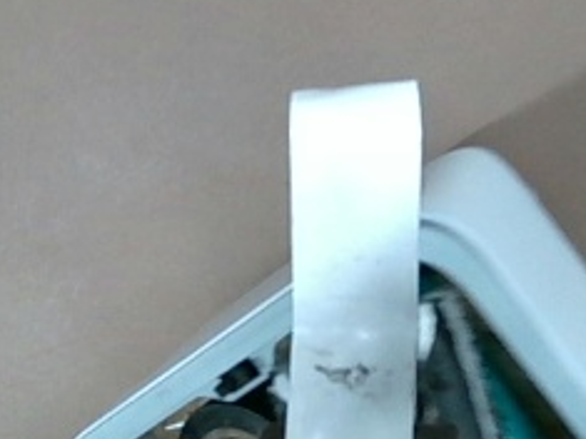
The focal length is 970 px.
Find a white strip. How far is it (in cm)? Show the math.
Location: (352, 135)
Edges: (294, 323), (417, 325)
Apparent size = sqrt((417 - 294)^2 + (325 - 323)^2) = 123 px
Real size ≈ 1.8 cm
Distance = focal length * real size / apparent size = 970 * 1.8 / 123 = 14.2 cm
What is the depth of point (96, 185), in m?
0.378
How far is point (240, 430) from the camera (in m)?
0.265
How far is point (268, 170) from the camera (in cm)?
36.4
